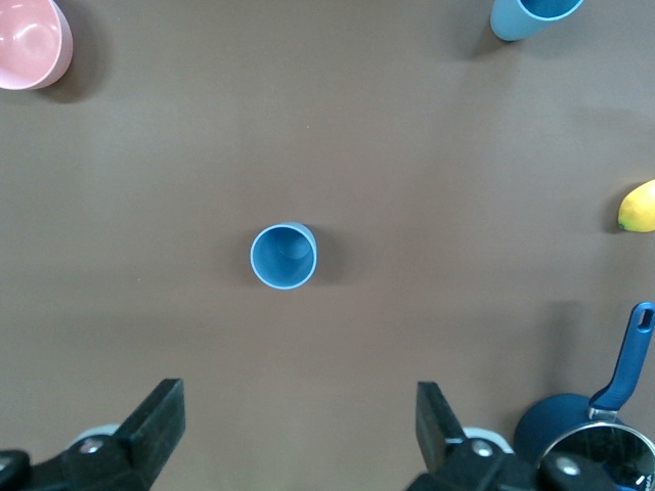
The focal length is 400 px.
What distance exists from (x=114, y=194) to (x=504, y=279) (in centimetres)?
57.9

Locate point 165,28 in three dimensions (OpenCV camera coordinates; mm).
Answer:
(-221, -294, 527)

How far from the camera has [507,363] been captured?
23.48 inches

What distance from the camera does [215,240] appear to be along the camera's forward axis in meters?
0.577

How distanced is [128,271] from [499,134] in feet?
1.867

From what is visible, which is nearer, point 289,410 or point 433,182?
point 433,182

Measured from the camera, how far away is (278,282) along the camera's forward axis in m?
0.492

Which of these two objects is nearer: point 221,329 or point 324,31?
point 324,31

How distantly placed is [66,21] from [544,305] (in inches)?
29.67

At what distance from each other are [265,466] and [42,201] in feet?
1.758

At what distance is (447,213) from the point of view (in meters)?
0.559

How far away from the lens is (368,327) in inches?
23.36

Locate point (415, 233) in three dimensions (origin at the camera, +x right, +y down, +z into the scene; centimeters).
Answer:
(12.1, -1.9, 56.6)

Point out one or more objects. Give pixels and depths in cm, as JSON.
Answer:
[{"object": "dark blue lidded pot", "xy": [594, 441], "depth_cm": 53.5}, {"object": "lemon", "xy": [637, 206], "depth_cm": 51.0}]

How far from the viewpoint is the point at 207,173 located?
56.0cm

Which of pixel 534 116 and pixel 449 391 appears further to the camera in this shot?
pixel 449 391

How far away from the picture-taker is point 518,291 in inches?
22.66

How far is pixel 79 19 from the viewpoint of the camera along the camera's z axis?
529 mm
